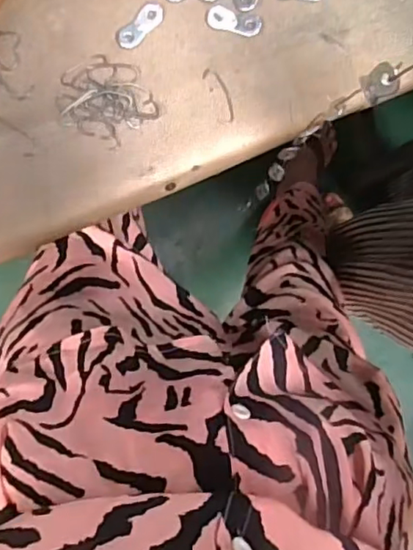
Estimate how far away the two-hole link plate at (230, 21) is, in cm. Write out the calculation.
Opposite edges: (206, 14), (261, 30)
True size: about 4.0 cm
Size in the image = sqrt((261 - 206)^2 + (30 - 14)^2) = 57 px
Focal length: about 580 px
Distance from the camera = focal length * true size / size in the image = 580 * 4.0 / 57 = 40.7 cm
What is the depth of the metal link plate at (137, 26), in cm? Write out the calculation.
Opposite edges: (161, 5), (119, 47)
True size: about 4.0 cm
Size in the image = sqrt((161 - 119)^2 + (47 - 5)^2) = 59 px
Distance from the camera = focal length * true size / size in the image = 580 * 4.0 / 59 = 39.3 cm
